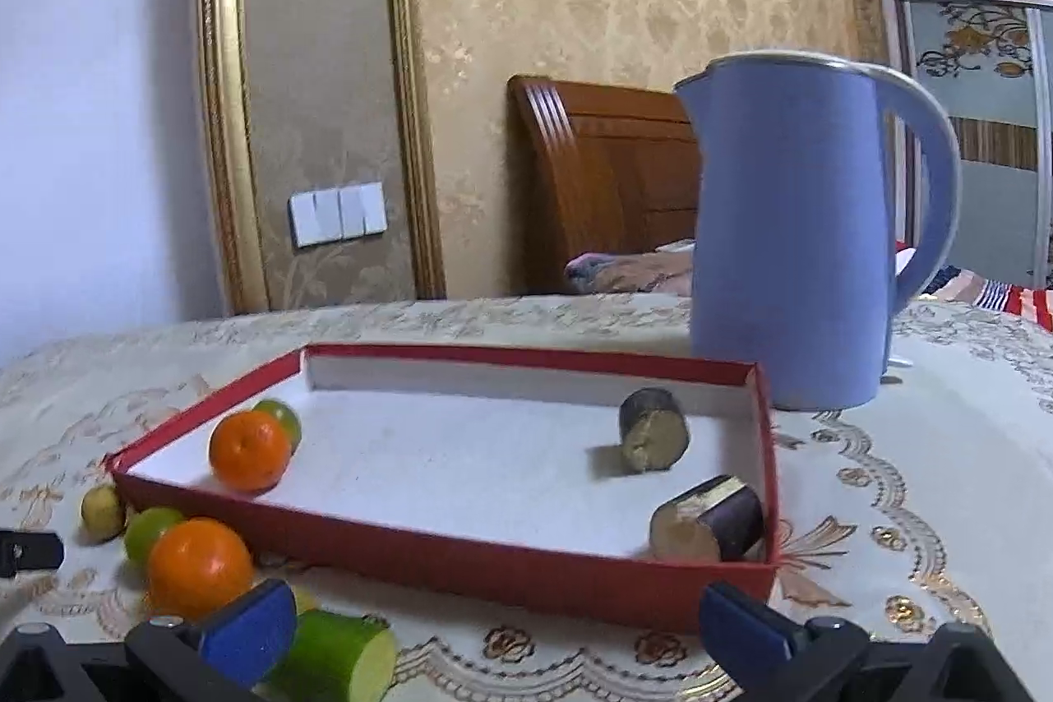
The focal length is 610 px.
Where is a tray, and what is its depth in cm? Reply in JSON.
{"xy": [456, 468], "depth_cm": 31.9}
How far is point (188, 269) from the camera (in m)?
0.962
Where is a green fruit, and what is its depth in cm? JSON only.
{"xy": [150, 524], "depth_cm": 23.9}
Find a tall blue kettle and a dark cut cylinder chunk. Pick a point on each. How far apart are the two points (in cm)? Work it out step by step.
Tall blue kettle: pixel (799, 291), depth ≈ 34.3 cm
Dark cut cylinder chunk: pixel (653, 428), depth ≈ 28.6 cm
Offset across the image ≈ 14.4 cm
Depth offset = 34.3 - 28.6 = 5.7 cm
Distance = √(offset across the image² + depth offset²) = √(14.4² + 5.7²) = 15.5 cm
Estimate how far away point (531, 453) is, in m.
0.326
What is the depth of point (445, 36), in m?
1.039
